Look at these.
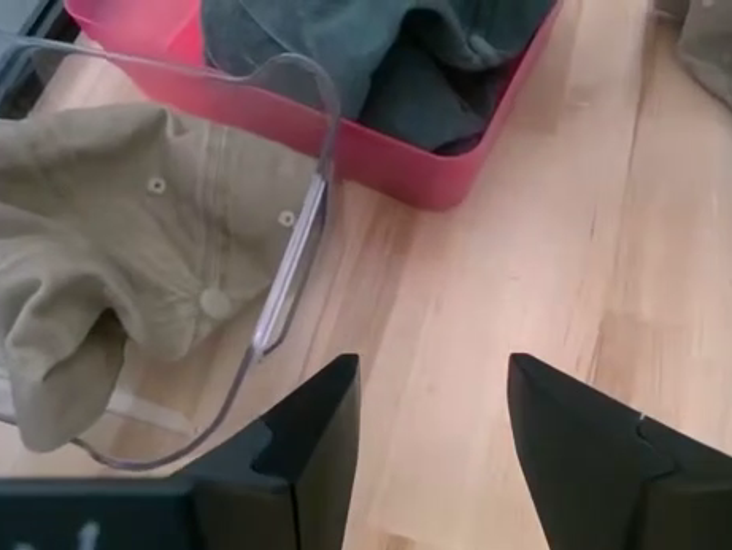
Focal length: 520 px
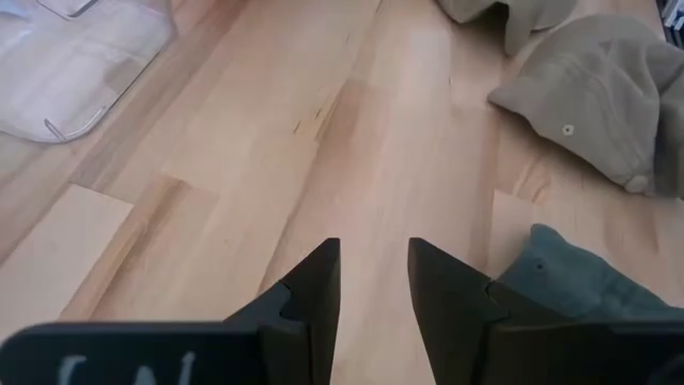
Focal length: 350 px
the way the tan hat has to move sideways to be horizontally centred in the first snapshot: right.
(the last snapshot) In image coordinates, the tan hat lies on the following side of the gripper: right.
